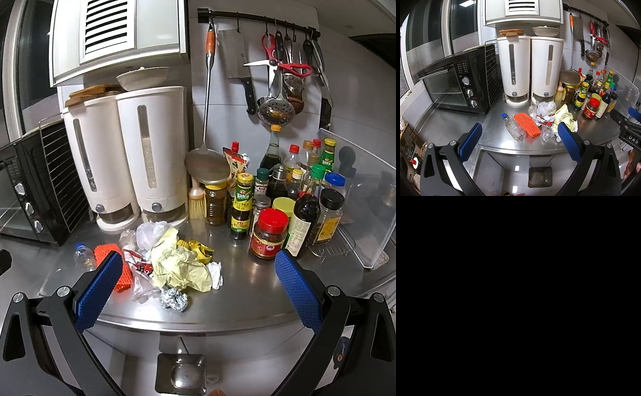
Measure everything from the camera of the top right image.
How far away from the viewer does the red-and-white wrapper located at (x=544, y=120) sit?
approximately 40.4 cm
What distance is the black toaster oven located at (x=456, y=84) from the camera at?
approximately 39.6 cm
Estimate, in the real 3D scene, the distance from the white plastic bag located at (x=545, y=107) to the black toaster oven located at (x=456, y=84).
approximately 47.6 cm
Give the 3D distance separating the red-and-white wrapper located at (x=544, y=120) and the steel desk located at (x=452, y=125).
approximately 51.9 cm
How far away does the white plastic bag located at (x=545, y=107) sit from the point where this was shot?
approximately 45.5 cm
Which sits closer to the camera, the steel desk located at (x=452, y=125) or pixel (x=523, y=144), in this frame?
pixel (x=523, y=144)
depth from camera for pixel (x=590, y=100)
approximately 40.0 cm
